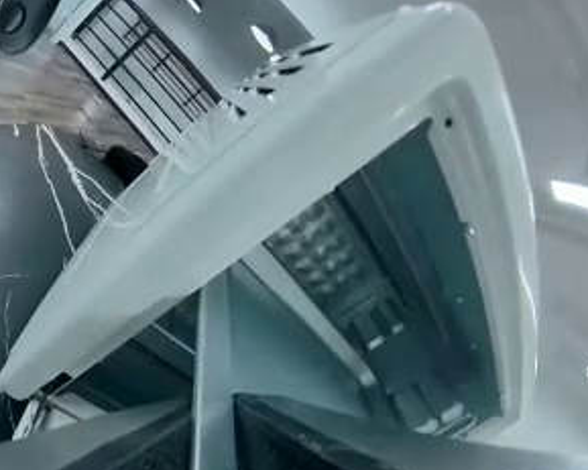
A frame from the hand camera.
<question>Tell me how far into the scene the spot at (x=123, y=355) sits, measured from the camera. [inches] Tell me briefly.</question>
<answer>In camera coordinates, the spot at (x=123, y=355) has a depth of 7.0 in.</answer>
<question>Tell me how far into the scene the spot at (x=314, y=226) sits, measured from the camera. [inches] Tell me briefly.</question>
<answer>In camera coordinates, the spot at (x=314, y=226) has a depth of 15.2 in.</answer>
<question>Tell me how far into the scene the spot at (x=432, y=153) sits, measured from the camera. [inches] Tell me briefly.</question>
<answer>In camera coordinates, the spot at (x=432, y=153) has a depth of 4.4 in.</answer>
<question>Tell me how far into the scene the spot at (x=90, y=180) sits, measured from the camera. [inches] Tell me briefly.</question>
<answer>In camera coordinates, the spot at (x=90, y=180) has a depth of 13.4 in.</answer>
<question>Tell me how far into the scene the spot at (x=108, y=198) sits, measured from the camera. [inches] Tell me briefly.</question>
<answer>In camera coordinates, the spot at (x=108, y=198) has a depth of 14.0 in.</answer>
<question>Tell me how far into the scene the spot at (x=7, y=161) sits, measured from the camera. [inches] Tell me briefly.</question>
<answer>In camera coordinates, the spot at (x=7, y=161) has a depth of 8.5 in.</answer>
